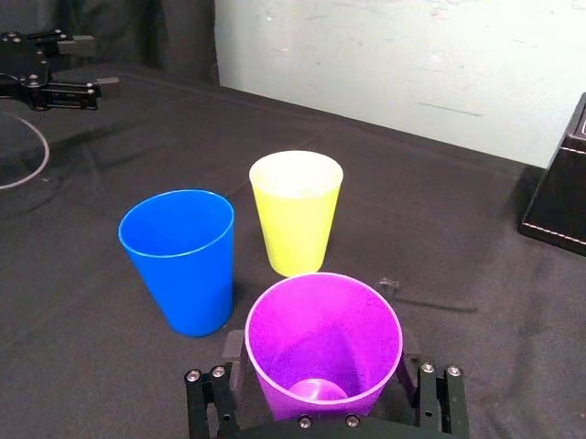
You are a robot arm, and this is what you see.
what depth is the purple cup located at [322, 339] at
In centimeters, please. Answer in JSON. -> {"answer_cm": 18.4}
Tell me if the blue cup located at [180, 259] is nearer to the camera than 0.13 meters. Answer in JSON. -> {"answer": false}
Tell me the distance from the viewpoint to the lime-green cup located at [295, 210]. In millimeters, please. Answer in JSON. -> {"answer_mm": 228}
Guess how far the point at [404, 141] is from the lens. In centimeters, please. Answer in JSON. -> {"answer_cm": 47.3}
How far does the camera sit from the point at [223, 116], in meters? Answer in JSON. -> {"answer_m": 0.541}
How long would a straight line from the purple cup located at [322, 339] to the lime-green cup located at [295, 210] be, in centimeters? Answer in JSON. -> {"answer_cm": 8.2}
